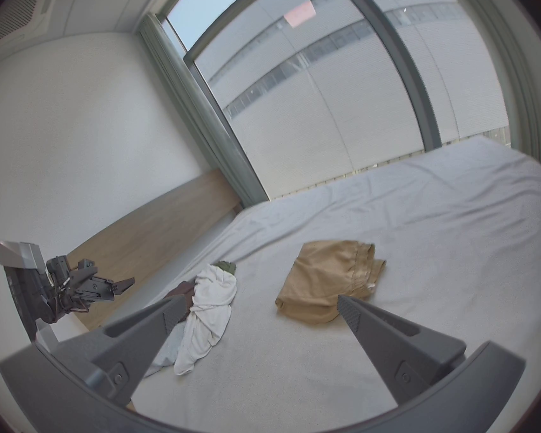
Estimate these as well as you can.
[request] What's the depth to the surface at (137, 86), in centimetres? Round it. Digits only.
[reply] 94
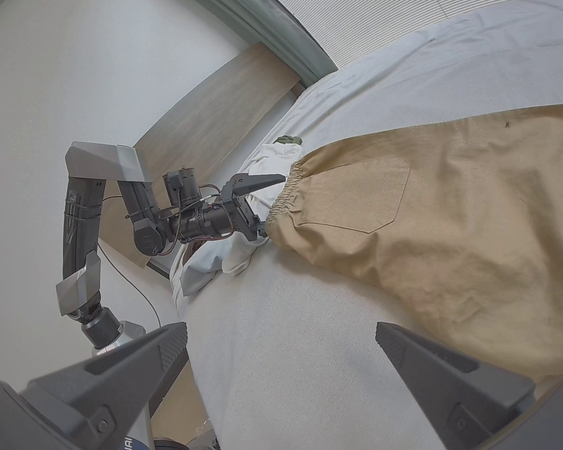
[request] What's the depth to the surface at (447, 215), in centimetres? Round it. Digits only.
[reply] 14
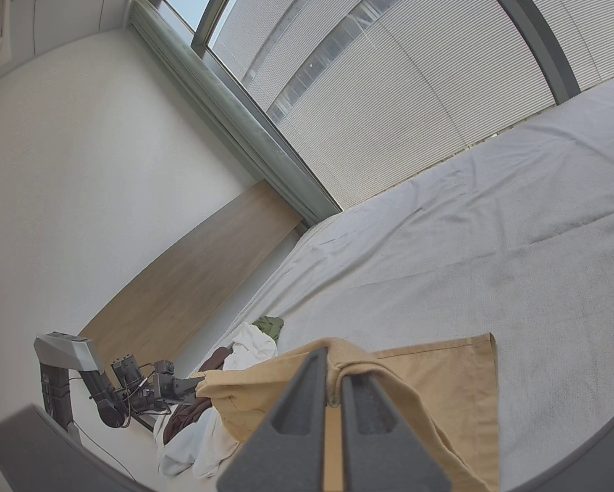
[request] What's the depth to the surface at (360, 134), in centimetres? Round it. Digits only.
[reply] 107
